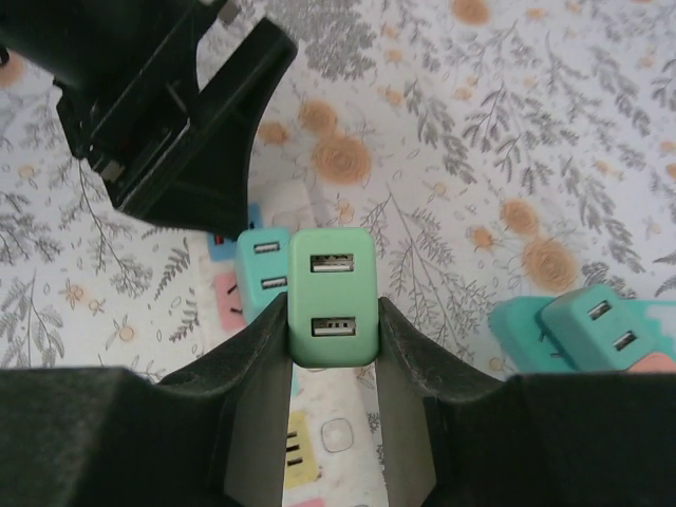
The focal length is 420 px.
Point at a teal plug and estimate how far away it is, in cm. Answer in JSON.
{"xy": [589, 322], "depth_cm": 20.6}
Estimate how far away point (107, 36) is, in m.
0.152
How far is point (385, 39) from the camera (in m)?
0.370
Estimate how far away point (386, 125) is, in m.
0.334
